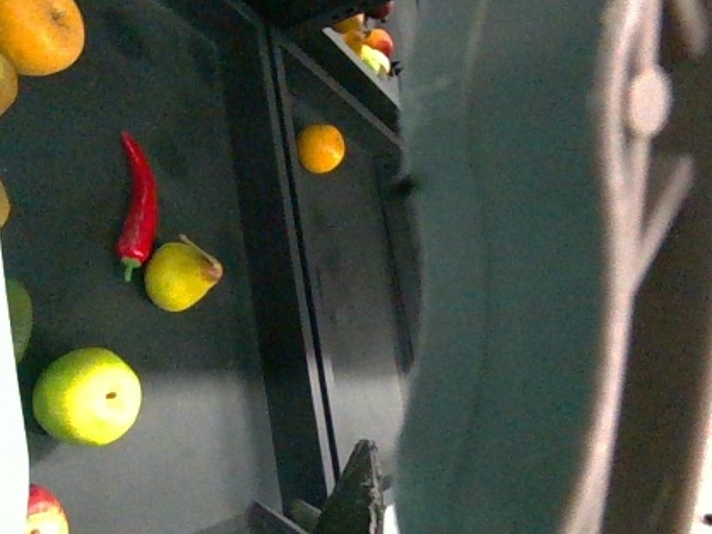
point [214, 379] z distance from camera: 75.2 centimeters
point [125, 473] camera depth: 58.8 centimeters
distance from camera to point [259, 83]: 92.2 centimeters
